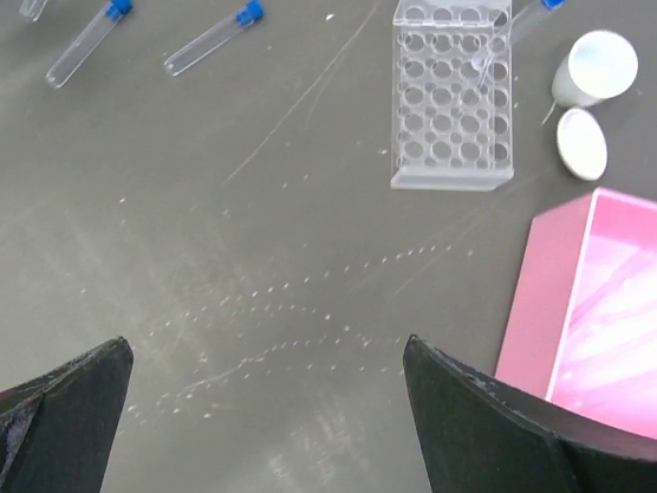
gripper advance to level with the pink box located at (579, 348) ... 9.7 centimeters.
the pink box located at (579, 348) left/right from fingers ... 22.0 centimeters to the right.
